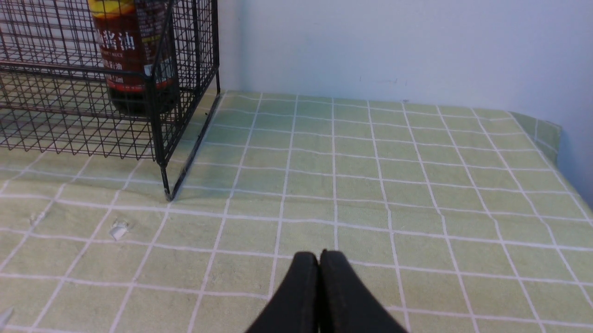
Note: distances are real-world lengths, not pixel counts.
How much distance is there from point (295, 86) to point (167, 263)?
0.336m

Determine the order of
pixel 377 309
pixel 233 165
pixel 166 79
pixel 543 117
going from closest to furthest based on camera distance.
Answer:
pixel 377 309 < pixel 166 79 < pixel 233 165 < pixel 543 117

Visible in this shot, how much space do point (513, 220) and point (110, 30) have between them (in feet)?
1.350

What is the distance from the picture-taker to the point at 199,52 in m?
0.465

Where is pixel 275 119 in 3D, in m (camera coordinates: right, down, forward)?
(-0.038, -0.069, 0.530)

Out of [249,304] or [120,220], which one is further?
[120,220]

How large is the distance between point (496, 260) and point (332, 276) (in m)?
0.300

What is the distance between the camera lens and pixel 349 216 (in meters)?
0.384

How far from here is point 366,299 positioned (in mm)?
87

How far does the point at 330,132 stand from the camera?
20.21 inches

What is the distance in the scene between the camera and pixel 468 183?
443 mm

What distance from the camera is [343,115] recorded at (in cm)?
55.4

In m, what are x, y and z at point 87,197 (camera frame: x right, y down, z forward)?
(-0.196, 0.021, 0.380)

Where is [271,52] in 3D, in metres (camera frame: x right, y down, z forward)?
(-0.045, -0.162, 0.559)

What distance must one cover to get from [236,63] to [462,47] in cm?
29.8

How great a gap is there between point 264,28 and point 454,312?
0.405 m

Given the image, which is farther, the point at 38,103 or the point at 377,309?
the point at 38,103

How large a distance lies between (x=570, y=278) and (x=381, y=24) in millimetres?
355

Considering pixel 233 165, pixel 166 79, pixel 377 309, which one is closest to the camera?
pixel 377 309

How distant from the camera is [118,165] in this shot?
426 millimetres

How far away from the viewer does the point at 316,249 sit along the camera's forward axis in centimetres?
34.8

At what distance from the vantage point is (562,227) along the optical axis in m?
0.391
